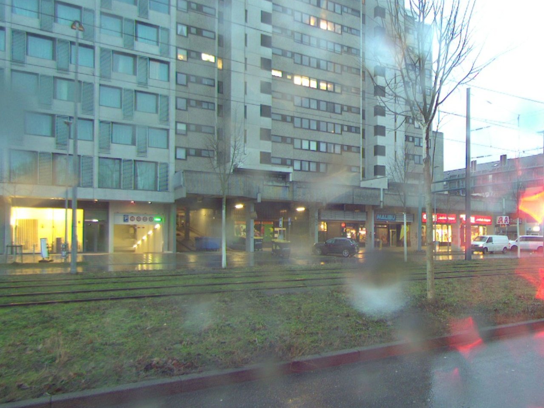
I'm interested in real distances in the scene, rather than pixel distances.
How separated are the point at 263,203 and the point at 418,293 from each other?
39.0 m

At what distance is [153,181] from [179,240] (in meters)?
9.50

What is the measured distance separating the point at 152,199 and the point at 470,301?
3446cm

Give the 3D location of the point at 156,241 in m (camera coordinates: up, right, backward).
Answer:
(-3.50, -11.12, -41.75)

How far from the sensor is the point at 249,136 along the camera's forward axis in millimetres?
50746

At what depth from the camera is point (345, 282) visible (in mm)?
10135

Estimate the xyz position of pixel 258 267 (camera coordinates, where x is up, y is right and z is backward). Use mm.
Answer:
(-2239, -476, -15489)

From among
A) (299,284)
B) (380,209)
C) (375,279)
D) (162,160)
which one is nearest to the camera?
(299,284)

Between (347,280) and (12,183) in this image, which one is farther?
(12,183)

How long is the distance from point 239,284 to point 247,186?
27.8 m

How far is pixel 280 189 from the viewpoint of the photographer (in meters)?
40.3

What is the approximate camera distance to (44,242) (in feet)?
114

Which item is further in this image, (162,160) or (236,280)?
(162,160)

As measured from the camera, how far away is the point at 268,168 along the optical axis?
47320 mm

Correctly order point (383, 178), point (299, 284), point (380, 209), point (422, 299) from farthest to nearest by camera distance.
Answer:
point (383, 178) → point (380, 209) → point (299, 284) → point (422, 299)

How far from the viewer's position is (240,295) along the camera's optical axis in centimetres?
832

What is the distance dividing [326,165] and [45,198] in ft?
115

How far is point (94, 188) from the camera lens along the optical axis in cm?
3449

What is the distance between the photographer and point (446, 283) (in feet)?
33.4

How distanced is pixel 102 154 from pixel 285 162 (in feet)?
83.8

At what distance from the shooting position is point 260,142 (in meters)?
51.4

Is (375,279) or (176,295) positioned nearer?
(176,295)

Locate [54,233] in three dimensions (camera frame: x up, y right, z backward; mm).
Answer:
(-2289, -17262, -35195)
